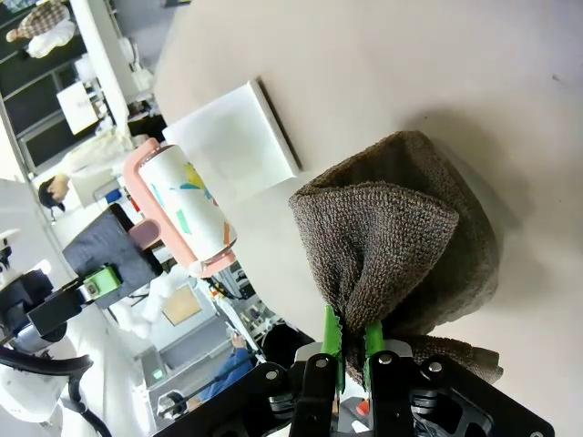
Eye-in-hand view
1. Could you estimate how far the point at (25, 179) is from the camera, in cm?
410.5 cm.
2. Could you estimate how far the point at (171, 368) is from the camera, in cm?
488.1 cm.
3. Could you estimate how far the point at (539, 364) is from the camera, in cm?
18.2 cm.
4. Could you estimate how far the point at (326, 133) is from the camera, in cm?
26.9 cm.
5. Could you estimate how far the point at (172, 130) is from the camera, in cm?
32.7 cm.
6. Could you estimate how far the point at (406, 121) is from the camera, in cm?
19.4 cm.
